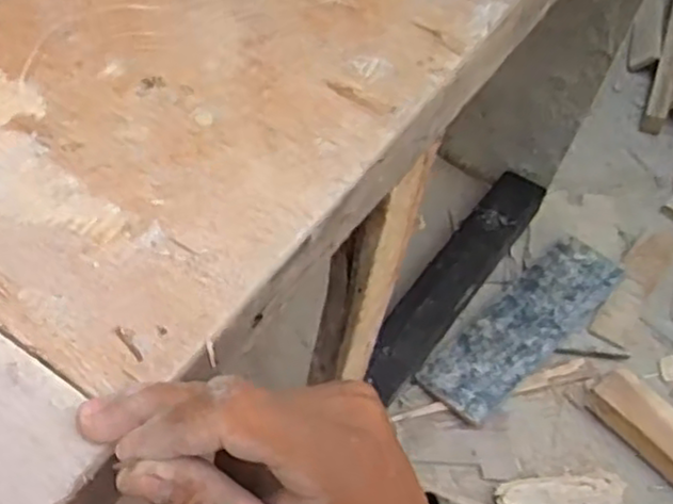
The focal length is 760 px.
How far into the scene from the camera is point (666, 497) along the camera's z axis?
3.061 ft

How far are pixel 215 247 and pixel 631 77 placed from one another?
126.9cm

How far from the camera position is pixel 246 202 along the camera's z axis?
1.150 feet

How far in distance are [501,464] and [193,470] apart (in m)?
0.767

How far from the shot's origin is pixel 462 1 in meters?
0.445

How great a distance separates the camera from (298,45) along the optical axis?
41.5 centimetres

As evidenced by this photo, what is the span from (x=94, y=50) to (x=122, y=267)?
0.147m

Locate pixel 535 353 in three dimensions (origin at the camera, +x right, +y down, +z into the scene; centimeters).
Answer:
(25.6, 13.8, 102.6)

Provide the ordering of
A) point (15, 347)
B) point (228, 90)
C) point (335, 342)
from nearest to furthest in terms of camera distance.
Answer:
point (15, 347), point (228, 90), point (335, 342)

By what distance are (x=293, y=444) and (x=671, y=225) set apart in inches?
42.47

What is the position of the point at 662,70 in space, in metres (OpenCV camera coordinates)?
(0.538, -0.293, 1.418)

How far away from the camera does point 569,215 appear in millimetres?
1187

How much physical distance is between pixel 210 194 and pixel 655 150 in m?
1.140

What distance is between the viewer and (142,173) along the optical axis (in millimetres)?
354

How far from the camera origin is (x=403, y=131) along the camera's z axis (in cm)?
39.1

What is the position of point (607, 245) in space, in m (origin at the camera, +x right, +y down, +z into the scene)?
(0.377, -0.001, 1.147)

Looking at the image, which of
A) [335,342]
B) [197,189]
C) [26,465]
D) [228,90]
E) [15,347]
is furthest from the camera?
[335,342]

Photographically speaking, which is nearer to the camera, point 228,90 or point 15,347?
point 15,347

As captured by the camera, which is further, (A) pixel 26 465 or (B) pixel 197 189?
(B) pixel 197 189

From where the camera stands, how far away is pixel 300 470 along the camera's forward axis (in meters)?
0.247

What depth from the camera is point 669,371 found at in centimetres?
104.9

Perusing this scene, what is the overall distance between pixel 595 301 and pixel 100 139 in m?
0.853
